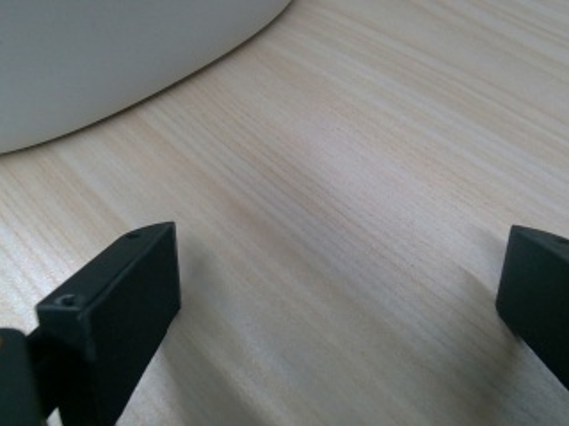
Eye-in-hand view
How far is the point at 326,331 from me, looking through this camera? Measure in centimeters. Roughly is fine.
10
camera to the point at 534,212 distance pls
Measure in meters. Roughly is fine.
0.12
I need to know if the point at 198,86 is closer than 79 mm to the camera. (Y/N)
N
